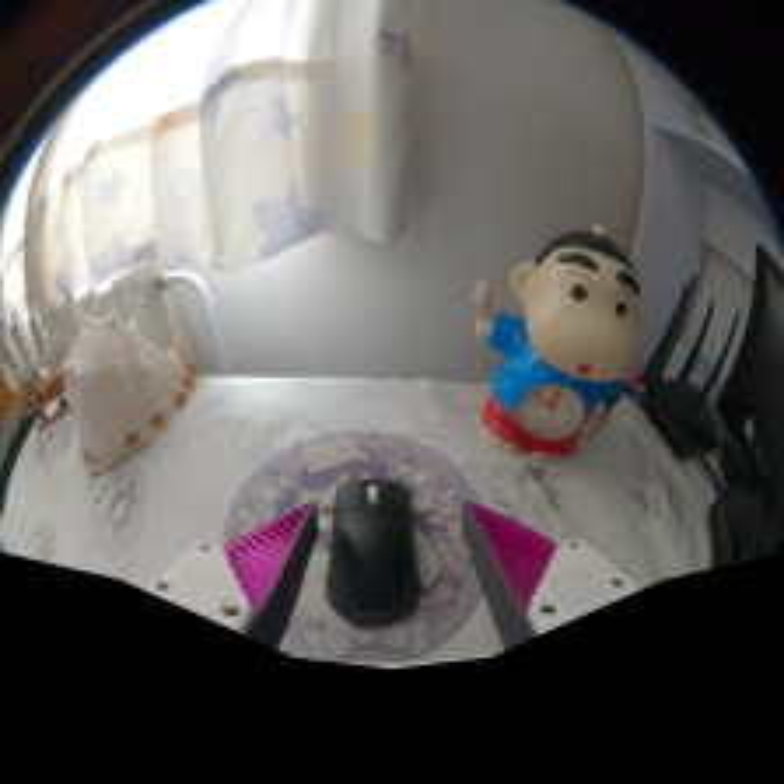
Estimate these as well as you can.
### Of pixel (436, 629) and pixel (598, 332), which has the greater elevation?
pixel (598, 332)

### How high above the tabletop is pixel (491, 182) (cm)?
23.5 cm

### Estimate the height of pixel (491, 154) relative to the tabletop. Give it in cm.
28.9 cm

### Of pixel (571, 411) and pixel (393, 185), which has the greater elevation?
pixel (393, 185)

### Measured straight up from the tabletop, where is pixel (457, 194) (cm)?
20.0 cm

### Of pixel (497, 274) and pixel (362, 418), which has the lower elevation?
pixel (362, 418)

